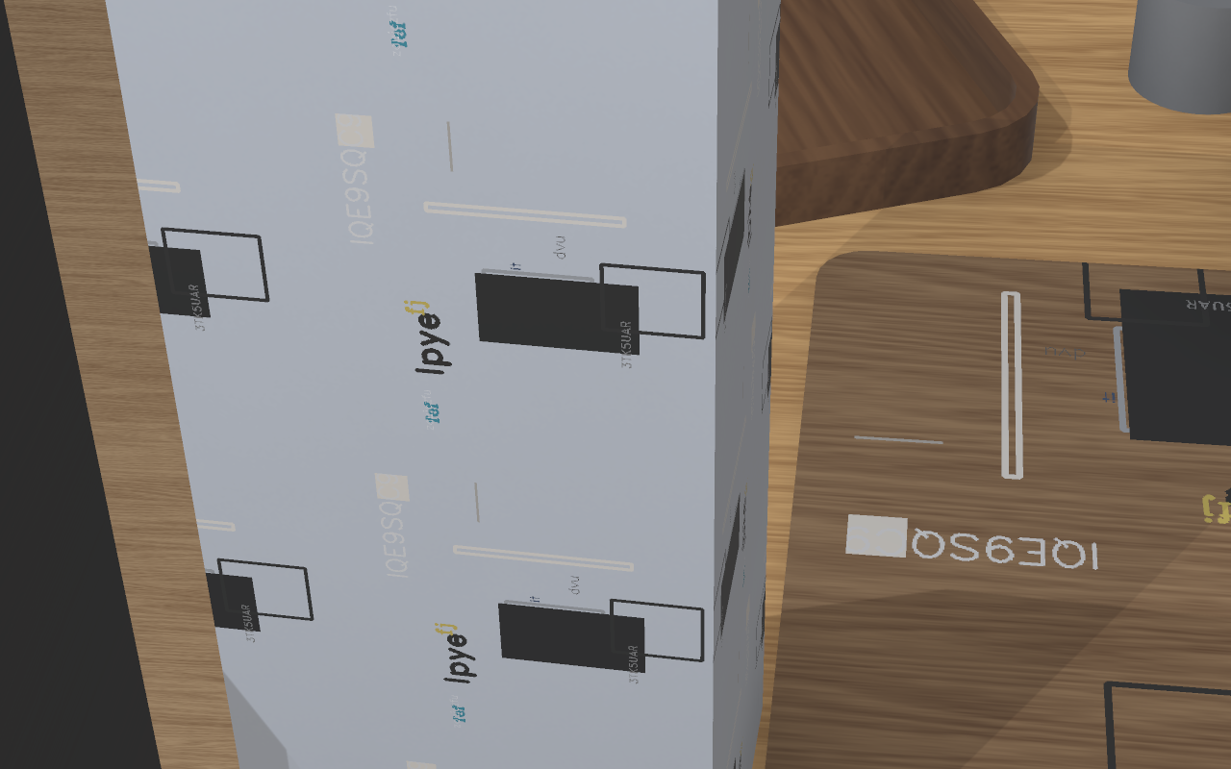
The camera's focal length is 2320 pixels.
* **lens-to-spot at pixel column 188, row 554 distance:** 178.5 centimetres
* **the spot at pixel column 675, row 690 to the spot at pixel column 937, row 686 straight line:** 11.8 centimetres
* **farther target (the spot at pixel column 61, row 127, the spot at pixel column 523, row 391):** the spot at pixel column 61, row 127
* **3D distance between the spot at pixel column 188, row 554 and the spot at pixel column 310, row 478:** 148.9 centimetres
